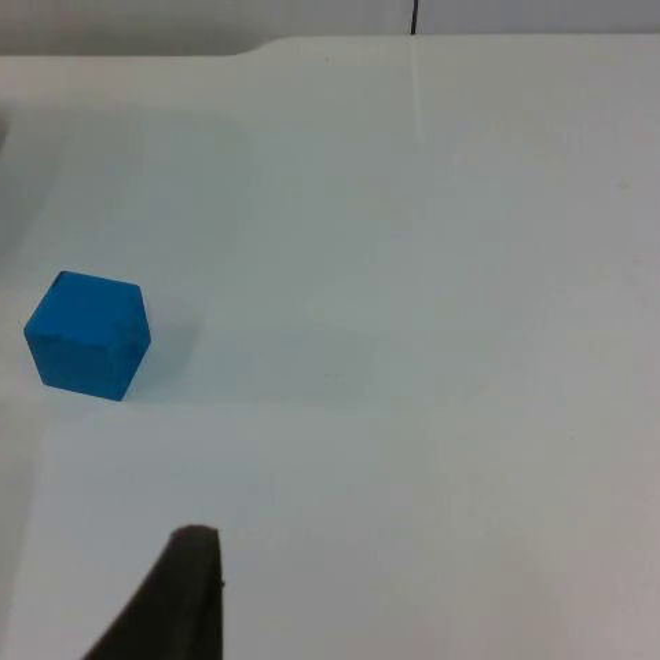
the blue cube grip opening (m): 0.07
the blue cube depth from viewpoint (m): 0.45
